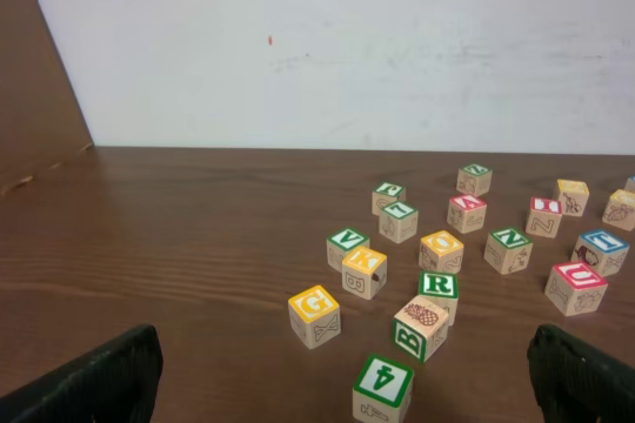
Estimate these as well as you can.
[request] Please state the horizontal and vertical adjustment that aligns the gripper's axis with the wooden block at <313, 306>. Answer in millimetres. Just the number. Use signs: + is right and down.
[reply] [-21, 120]
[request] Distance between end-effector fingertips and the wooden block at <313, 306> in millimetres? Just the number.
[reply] 200
